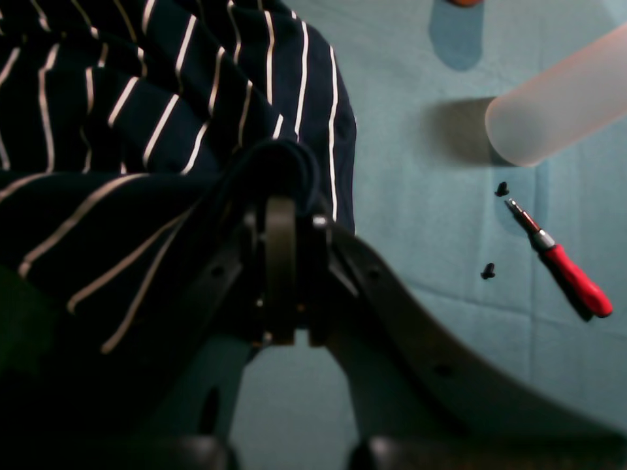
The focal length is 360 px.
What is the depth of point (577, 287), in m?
0.357
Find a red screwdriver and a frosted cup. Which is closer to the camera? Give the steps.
Red screwdriver: at (562, 261), depth ≈ 35.8 cm
Frosted cup: at (580, 91), depth ≈ 29.6 cm
Compare the depths: 29.6 < 35.8
Answer: frosted cup
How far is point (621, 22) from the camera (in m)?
0.490
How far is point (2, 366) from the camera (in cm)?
21.5
